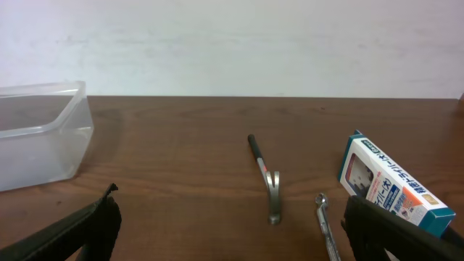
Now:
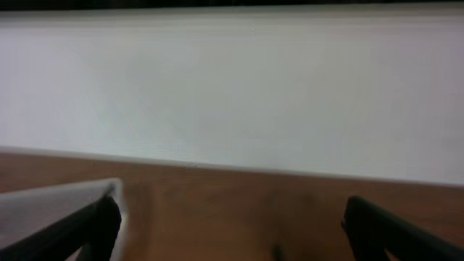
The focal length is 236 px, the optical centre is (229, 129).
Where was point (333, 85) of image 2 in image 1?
out of view
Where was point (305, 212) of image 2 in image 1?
[276, 118]
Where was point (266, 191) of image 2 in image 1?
[237, 107]
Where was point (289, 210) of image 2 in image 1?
[261, 118]
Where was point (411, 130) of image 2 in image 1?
[366, 36]
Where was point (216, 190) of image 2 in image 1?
[187, 109]
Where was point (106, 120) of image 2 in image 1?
[69, 44]
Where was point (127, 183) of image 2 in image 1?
[91, 110]
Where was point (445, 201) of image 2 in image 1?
[400, 107]
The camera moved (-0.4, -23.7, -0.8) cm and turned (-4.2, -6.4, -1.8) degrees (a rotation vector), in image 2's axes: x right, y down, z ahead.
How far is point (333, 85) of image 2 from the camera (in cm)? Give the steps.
Same point in image 1: out of view, so can't triangulate
Depth ≈ 44.9 cm
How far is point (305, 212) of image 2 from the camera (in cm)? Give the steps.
Same point in image 1: (276, 118)
Lens distortion: small
Without the rotation = (276, 118) rotated by (4.2, 6.4, 1.8) degrees = (305, 102)
Disparity in y = 102 - 212 = -110 px
Pixels from centre = 102 - 129 = -27 px
Depth = (focal length * move down - pixels from centre * move ahead) / disparity = (236 * (-23.7) - (-27) * (-0.8)) / (-110) = (-5593.2 - 21.6) / (-110) = -5614.8 / (-110) = 51.0 cm
